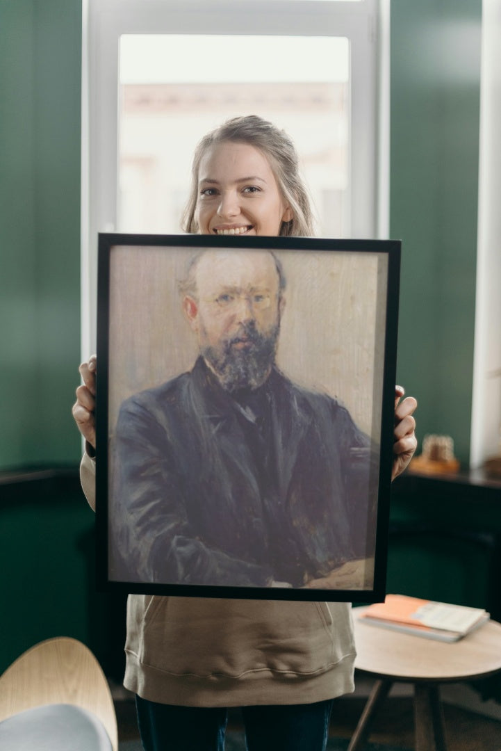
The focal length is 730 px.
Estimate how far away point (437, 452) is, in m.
2.562
